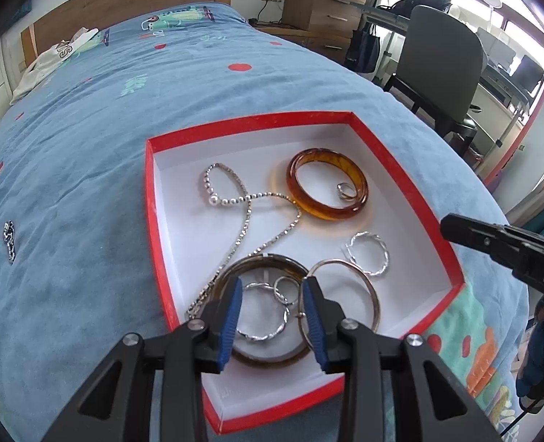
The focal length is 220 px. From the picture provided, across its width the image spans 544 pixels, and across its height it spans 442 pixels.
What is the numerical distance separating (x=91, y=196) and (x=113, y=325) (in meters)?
0.123

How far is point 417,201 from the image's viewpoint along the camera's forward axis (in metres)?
0.164

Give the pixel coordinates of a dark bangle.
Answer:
(269, 263)

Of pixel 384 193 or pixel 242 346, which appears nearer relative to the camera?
pixel 242 346

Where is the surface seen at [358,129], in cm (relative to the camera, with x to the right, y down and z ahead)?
(8.9, -9.5, 20.4)

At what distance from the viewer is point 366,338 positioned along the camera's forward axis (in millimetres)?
67

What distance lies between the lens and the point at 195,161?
0.620 ft

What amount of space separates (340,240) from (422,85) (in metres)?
0.996

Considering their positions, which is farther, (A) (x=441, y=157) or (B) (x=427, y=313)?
(A) (x=441, y=157)

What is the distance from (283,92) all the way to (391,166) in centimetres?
19.3

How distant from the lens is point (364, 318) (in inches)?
5.50

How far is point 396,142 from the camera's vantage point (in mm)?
245

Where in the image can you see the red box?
(151, 212)

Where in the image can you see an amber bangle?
(326, 183)

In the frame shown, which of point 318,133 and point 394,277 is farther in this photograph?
point 318,133

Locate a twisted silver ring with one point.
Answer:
[369,252]

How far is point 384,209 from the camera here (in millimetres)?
190

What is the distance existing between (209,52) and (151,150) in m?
0.429

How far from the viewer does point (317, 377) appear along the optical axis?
11.3 cm

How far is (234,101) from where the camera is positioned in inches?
10.05

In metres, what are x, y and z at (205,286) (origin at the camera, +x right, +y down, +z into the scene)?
(-0.044, 0.043, 0.137)

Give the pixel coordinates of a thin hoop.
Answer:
(371,291)

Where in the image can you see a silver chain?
(248, 212)
